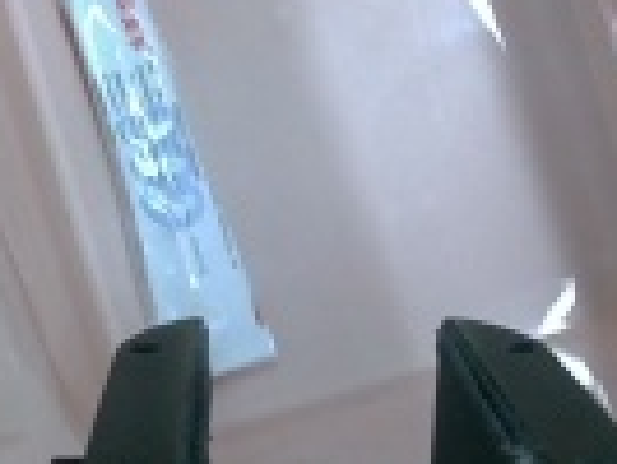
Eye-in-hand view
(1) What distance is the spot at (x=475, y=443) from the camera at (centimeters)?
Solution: 8.9 centimeters
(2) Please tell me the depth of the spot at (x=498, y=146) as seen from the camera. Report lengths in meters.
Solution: 0.273 meters
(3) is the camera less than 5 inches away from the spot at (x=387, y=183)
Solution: nope
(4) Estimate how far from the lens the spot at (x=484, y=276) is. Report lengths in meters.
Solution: 0.271 meters
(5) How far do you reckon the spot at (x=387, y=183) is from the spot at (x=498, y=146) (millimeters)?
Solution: 30 millimeters
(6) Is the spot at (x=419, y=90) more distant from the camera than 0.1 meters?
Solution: yep
